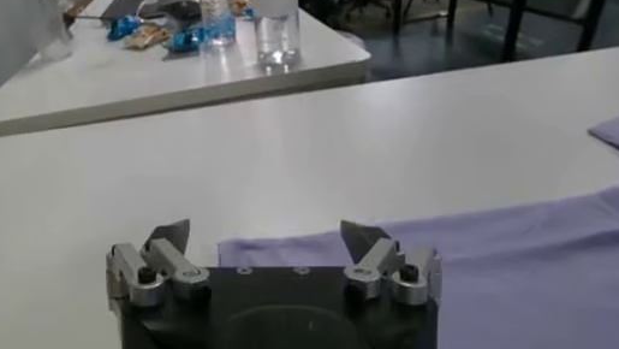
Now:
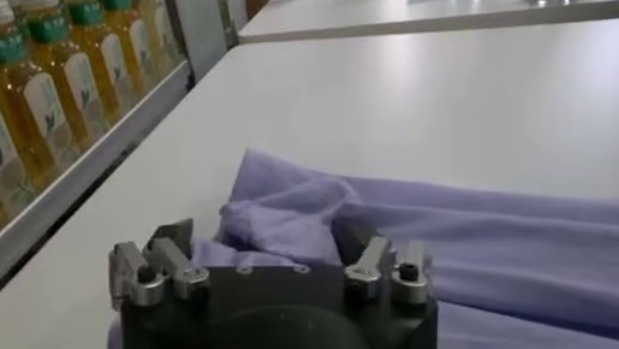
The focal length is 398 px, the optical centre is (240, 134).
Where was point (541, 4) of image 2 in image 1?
[268, 71]
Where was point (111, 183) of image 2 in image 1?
out of view
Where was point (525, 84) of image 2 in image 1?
[226, 187]
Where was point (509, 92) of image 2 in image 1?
[208, 200]
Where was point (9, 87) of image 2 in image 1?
out of view
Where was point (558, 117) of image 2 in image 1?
[239, 236]
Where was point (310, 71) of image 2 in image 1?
[19, 187]
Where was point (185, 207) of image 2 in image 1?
out of view
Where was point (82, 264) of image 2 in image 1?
out of view
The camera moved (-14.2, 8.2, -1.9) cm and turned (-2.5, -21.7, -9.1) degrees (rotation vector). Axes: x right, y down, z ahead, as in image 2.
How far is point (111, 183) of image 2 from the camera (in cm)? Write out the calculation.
In image 1: out of view, so can't triangulate
Depth by eye ≈ 31.9 cm
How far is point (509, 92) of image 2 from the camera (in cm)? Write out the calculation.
In image 1: (208, 200)
Lens distortion: small
Without the rotation = (208, 200) rotated by (2.5, 21.7, 9.1) degrees = (352, 191)
Parallax in x = 352 - 509 = -157 px
Pixels from centre = 352 - 240 = 112 px
Depth = (focal length · move right - pixels from centre · move ahead) / parallax = (398 · (-14.2) - 112 · (-1.9)) / (-157) = (-5651.6 - (-212.8)) / (-157) = -5438.8 / (-157) = 34.6 cm
